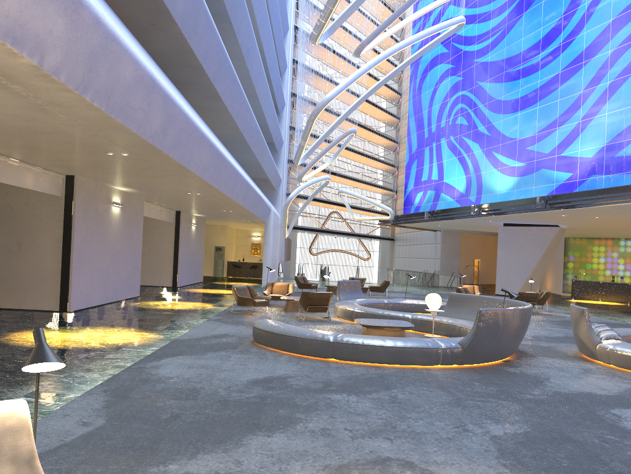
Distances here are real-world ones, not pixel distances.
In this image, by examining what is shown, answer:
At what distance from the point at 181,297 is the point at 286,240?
2649 centimetres

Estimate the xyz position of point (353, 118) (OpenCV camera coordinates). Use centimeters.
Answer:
(349, -1265, 5032)

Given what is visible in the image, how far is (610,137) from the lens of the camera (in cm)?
2198

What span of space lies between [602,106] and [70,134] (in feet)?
69.8

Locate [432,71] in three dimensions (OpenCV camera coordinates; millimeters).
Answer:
(7784, -12232, 36407)

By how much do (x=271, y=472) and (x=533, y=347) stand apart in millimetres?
8773

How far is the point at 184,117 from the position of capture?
395 inches

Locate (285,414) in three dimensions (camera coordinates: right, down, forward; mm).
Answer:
(-319, 1694, 5837)

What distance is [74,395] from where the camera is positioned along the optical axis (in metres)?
6.19

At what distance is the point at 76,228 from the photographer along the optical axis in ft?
45.4

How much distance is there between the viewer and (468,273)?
4523cm

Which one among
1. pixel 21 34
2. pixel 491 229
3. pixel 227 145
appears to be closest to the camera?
pixel 21 34

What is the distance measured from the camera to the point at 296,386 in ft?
23.4

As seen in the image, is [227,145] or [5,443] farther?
[227,145]

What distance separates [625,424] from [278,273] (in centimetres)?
3197

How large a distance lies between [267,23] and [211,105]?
23.0ft

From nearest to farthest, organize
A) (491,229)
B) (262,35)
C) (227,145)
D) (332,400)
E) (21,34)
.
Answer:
(21,34), (332,400), (262,35), (227,145), (491,229)

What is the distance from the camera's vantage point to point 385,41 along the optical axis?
187 ft

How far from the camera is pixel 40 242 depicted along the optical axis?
1371 centimetres

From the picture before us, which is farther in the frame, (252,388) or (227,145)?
(227,145)

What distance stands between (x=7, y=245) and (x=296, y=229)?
101 ft

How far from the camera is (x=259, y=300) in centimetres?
1526

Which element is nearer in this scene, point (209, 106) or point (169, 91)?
point (169, 91)
